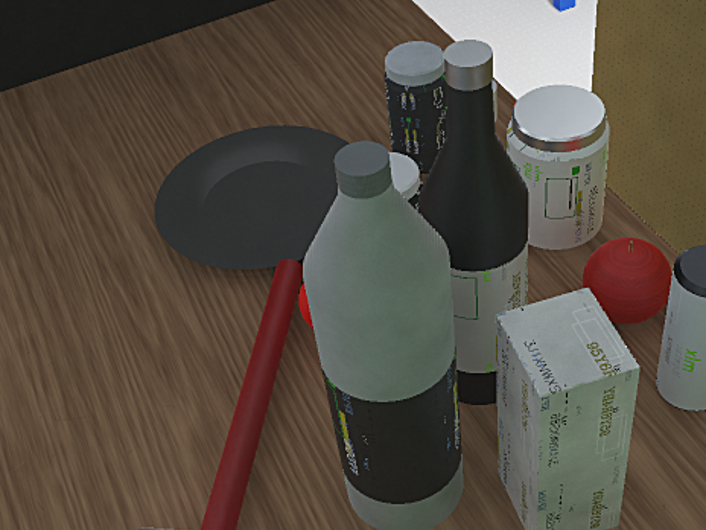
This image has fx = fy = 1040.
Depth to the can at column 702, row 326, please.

I'd say 72.6 centimetres.

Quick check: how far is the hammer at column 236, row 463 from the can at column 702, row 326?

approx 35.3 centimetres

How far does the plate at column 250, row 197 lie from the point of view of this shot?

Depth: 103.4 centimetres.

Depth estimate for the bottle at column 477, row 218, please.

About 69.1 centimetres from the camera.

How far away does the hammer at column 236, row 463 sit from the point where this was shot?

It's 77.9 centimetres away.

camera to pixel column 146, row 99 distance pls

Roughly 118.4 centimetres.

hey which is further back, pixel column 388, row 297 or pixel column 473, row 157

Pixel column 473, row 157, I'd say.

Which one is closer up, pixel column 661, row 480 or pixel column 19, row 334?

It looks like pixel column 661, row 480 is nearer.

